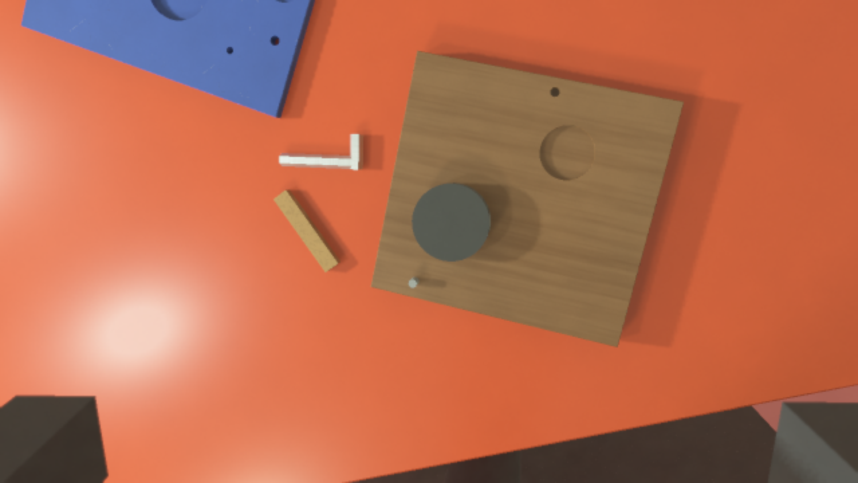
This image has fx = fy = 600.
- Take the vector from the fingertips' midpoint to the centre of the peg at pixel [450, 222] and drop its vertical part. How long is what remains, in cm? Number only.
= 3.3
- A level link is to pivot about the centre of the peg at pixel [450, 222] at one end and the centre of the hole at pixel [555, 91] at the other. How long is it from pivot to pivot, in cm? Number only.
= 10.4
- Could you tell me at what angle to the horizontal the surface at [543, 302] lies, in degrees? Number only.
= 0
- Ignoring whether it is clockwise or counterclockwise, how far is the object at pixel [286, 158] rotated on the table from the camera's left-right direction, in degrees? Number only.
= 2
